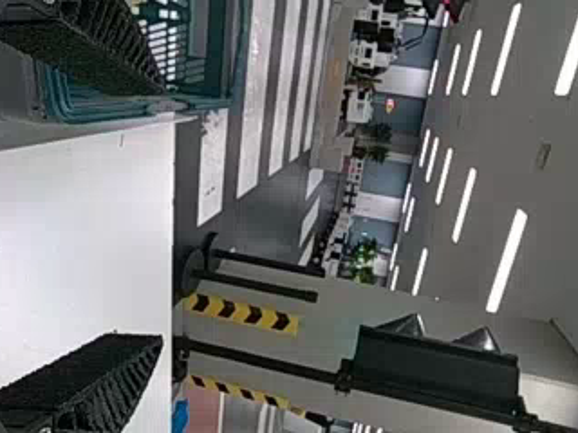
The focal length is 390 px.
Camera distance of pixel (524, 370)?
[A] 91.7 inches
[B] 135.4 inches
[A]

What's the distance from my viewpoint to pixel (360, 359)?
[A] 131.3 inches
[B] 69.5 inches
[B]

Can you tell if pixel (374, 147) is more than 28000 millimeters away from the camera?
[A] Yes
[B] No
[B]

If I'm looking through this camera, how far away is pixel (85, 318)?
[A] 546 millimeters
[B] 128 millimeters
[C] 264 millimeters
[A]

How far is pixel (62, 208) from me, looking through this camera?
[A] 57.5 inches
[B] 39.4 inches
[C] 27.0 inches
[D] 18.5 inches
[D]

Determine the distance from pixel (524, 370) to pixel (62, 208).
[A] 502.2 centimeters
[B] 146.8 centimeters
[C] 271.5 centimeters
[C]

